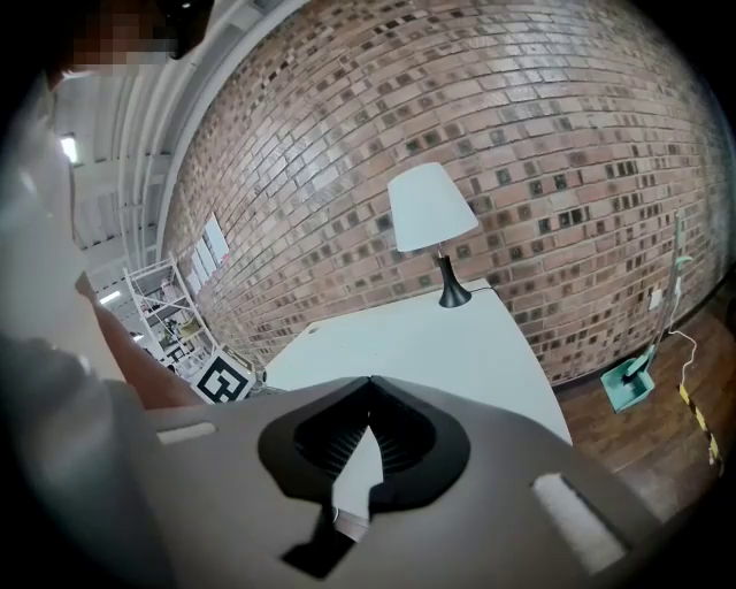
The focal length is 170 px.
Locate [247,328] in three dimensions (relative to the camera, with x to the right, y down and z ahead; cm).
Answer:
(-96.9, 28.6, 120.3)

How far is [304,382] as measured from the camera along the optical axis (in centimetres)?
41.9

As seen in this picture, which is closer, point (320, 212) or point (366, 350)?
point (366, 350)

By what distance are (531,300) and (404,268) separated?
48.5 cm

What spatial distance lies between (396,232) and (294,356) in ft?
1.784

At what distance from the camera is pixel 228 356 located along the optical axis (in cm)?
17.5

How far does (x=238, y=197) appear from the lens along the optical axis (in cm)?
73.1

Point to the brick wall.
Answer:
(552, 137)

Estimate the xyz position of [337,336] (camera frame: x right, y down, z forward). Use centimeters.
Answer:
(-11.5, 15.7, 60.2)

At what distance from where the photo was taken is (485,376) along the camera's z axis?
227 mm

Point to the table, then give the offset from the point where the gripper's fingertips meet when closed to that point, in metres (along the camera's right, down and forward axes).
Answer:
(427, 338), offset (0.141, 0.055, 0.279)

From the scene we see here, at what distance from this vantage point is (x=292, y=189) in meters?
0.622

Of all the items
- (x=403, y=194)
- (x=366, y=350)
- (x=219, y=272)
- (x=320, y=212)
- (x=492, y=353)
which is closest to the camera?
(x=492, y=353)

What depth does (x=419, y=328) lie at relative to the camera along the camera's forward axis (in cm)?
43.8

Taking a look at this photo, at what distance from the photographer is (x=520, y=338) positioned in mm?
250

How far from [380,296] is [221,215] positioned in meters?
1.091

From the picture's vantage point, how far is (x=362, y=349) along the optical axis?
1.522 ft

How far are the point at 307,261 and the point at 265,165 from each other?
1.646 ft

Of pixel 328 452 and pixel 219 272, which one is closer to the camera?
pixel 328 452
